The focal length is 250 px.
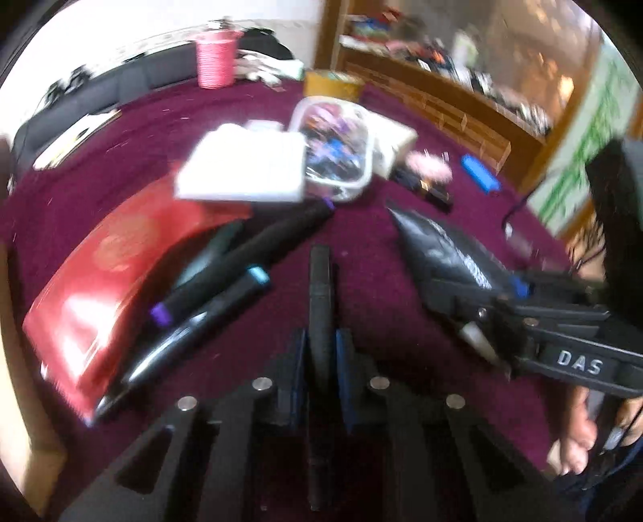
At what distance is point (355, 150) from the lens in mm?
182

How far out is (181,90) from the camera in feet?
1.279

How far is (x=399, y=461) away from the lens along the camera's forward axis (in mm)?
45

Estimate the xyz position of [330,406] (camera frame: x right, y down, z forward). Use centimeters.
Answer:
(0.4, 6.2, 10.0)

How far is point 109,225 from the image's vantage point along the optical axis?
10.5 centimetres

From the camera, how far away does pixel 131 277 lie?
0.095 m

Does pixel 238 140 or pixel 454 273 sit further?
pixel 238 140

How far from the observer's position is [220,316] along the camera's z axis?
12.5cm

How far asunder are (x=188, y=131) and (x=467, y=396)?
16.24 inches

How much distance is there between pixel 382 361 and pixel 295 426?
0.264 feet

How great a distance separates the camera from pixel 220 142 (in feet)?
0.493

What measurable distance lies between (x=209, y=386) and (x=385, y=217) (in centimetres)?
18.4

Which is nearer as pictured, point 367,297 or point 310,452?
point 310,452

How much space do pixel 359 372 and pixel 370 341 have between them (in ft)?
0.187

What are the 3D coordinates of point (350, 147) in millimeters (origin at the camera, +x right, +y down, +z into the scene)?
(24, -100, 181)

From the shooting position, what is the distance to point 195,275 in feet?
0.402

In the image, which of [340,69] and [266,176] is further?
[340,69]

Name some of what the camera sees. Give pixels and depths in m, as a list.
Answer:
- red foil packet (112, 281): 0.090 m
- black marker pen (320, 281): 0.134 m
